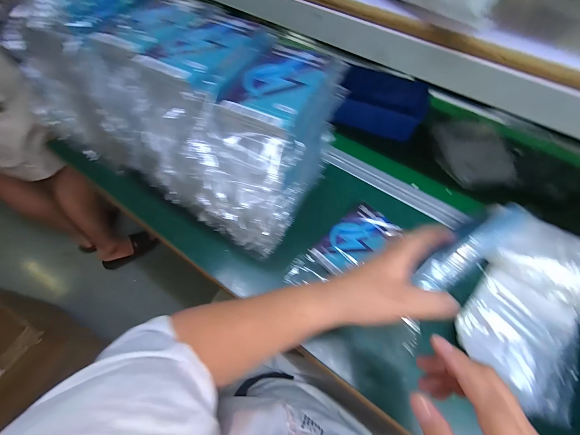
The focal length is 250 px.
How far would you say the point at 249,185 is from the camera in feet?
0.86

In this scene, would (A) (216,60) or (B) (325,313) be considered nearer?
(B) (325,313)

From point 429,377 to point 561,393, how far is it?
212mm

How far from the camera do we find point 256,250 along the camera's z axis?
14.77 inches

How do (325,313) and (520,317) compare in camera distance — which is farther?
(520,317)

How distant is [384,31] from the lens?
11.88 inches

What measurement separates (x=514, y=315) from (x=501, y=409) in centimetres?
25.7

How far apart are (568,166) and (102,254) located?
1.47m

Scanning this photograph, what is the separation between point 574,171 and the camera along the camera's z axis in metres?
0.42

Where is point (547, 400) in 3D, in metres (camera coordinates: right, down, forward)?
(0.303, 0.215, 0.290)

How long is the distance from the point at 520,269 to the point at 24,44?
2.302 ft

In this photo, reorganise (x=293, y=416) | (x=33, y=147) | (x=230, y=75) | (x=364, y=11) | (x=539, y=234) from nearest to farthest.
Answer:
1. (x=230, y=75)
2. (x=293, y=416)
3. (x=364, y=11)
4. (x=539, y=234)
5. (x=33, y=147)

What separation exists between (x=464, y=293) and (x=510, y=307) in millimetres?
69

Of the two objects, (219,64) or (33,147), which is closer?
(219,64)

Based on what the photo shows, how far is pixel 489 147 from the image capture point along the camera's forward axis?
0.48m

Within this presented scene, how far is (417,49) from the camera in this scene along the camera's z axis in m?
0.30

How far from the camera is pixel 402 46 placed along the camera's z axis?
0.992ft

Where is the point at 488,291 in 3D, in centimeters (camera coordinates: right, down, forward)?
(28.7, 10.7, 35.6)

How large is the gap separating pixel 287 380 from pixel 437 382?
0.26m

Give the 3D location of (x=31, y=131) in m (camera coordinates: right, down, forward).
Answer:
(-0.632, -0.209, 0.599)

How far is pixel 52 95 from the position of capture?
35.2cm

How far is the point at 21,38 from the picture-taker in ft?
0.94

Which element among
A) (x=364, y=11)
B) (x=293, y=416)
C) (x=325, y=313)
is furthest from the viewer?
(x=364, y=11)
